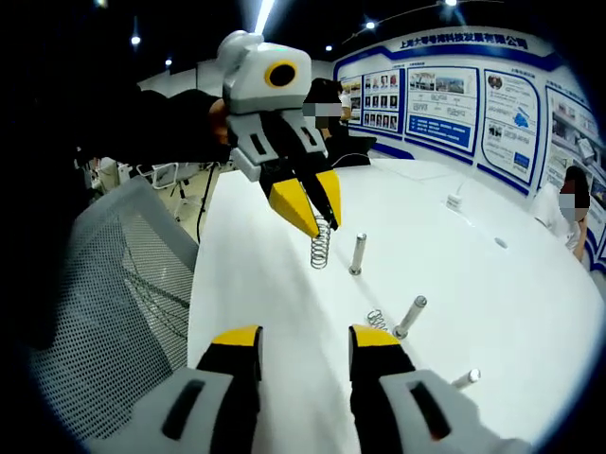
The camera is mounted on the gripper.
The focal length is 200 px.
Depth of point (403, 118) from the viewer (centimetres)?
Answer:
The depth is 232.3cm.
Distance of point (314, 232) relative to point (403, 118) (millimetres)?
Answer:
It's about 3096mm.
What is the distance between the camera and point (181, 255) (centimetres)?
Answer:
About 28.8cm.
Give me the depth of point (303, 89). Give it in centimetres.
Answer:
Close to 14.8cm.
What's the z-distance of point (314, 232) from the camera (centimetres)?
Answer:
Approximately 14.2cm.
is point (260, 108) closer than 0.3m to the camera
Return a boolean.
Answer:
true
